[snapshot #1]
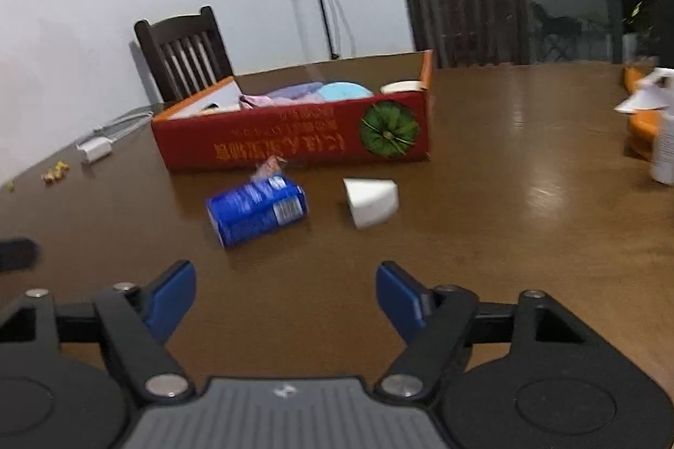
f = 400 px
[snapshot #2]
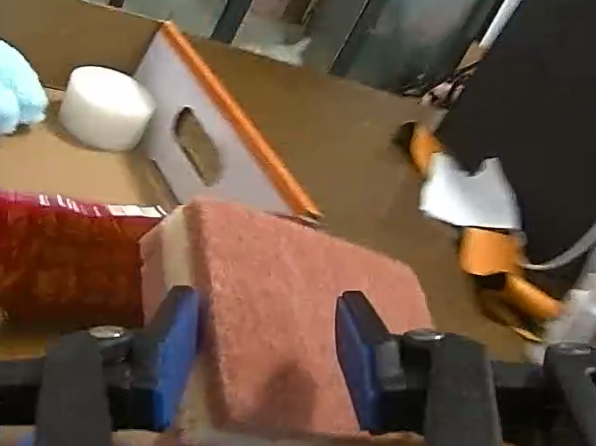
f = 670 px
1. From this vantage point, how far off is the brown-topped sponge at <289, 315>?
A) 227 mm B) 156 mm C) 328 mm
B) 156 mm
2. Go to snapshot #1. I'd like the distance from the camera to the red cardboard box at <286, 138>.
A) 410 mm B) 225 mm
A) 410 mm
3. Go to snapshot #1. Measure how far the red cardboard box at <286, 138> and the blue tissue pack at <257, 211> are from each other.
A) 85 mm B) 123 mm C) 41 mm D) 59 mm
B) 123 mm
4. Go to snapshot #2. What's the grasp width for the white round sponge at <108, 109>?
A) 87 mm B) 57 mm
B) 57 mm
